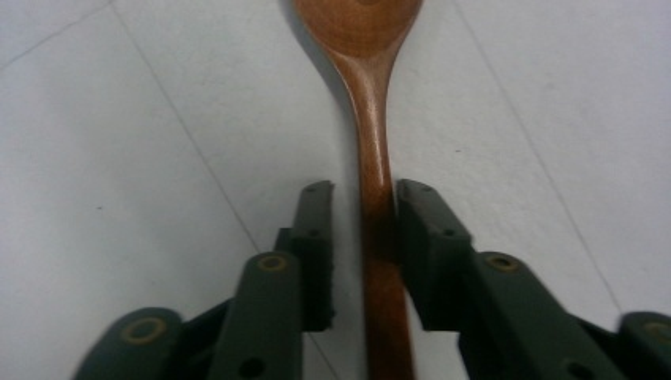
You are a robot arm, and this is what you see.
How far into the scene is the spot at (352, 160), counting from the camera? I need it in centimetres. around 11 cm
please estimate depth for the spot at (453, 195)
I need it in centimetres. around 11 cm
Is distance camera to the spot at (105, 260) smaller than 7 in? yes
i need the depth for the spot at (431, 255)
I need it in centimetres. around 7 cm
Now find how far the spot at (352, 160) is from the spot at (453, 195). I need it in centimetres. around 4 cm
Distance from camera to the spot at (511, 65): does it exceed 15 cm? no
